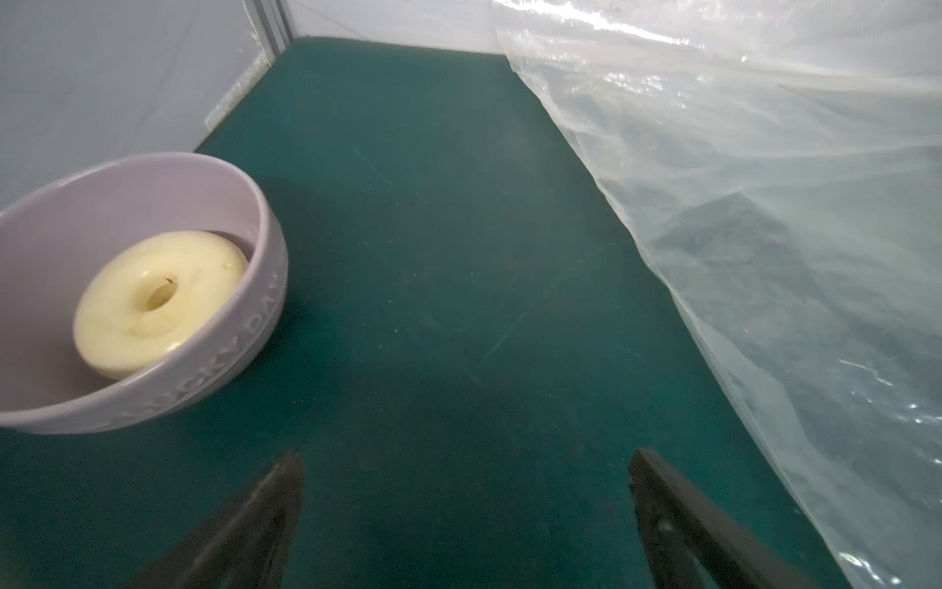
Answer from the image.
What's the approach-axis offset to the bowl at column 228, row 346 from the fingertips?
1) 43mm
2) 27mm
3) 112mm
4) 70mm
1
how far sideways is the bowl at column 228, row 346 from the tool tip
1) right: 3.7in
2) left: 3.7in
2
